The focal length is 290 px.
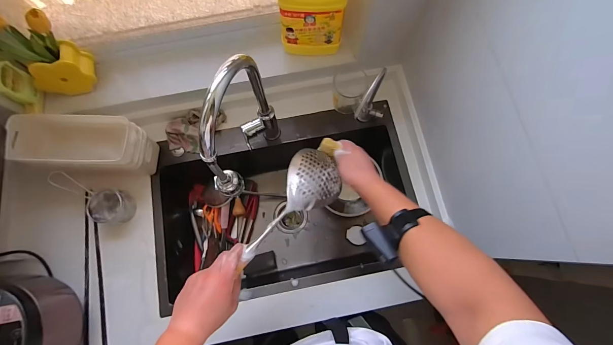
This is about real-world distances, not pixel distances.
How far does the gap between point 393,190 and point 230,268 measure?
1.025ft

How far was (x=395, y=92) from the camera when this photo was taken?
32.04 inches

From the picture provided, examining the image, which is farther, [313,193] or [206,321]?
[313,193]

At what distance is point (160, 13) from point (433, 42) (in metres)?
0.65

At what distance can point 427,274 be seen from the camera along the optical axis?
422 mm

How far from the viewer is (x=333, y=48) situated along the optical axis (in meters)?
0.76

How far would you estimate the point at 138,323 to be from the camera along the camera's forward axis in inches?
27.23

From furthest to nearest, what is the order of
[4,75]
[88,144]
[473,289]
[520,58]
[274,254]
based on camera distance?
[274,254] > [88,144] > [4,75] > [520,58] > [473,289]

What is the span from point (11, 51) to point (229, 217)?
0.62m

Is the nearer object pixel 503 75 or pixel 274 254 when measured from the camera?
pixel 503 75

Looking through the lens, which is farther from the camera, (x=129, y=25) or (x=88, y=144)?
(x=88, y=144)

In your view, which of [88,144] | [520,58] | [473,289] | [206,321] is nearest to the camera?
[473,289]

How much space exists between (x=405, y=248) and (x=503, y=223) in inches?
13.31

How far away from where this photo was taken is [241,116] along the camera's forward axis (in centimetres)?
83.6

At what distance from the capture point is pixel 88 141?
0.76 meters

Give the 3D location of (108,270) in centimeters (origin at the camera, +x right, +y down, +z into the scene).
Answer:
(-49.5, 24.4, 71.9)

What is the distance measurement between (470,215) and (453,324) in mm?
407

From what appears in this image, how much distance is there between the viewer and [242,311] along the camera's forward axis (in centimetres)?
67.7

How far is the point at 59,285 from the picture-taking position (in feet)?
2.09

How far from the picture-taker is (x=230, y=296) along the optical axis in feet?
1.55

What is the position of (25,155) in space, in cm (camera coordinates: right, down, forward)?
(-64.7, -3.9, 66.3)

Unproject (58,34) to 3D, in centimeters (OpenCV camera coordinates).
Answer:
(-58.2, -32.4, 67.5)

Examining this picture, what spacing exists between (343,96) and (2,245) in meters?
0.91
